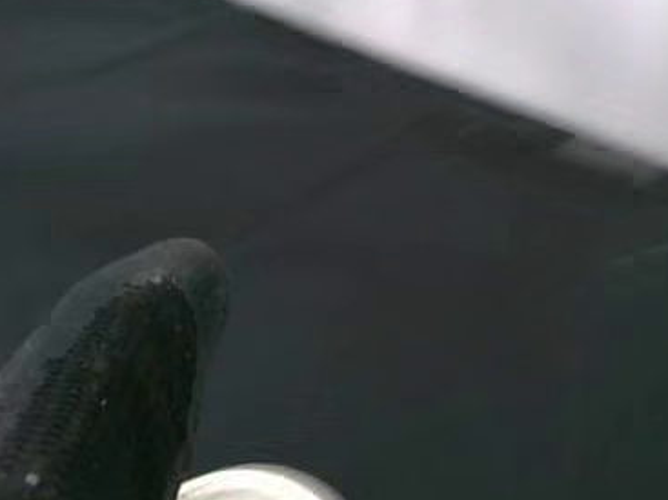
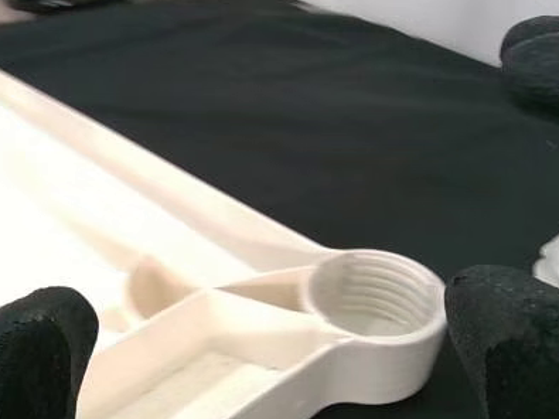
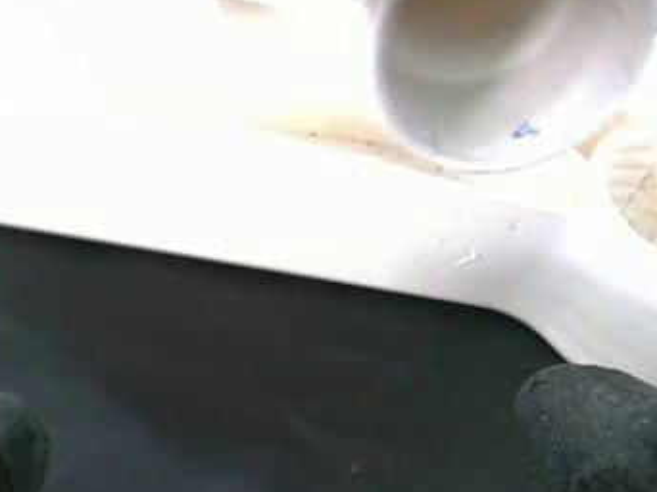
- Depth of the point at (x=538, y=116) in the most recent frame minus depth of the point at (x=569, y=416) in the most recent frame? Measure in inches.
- Depth difference is 2.6 inches.
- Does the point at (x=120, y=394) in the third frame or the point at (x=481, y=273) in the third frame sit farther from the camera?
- The point at (x=481, y=273) in the third frame.
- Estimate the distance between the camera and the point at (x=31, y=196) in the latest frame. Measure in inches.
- The camera is 6.9 inches from the point at (x=31, y=196) in the latest frame.
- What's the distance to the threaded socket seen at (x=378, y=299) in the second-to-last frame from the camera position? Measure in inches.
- Depth: 9.5 inches.
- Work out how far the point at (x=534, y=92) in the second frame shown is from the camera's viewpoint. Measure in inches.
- It's 6.5 inches away.
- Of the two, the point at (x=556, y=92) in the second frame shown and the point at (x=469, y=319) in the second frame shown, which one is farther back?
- The farther one is the point at (x=556, y=92) in the second frame shown.
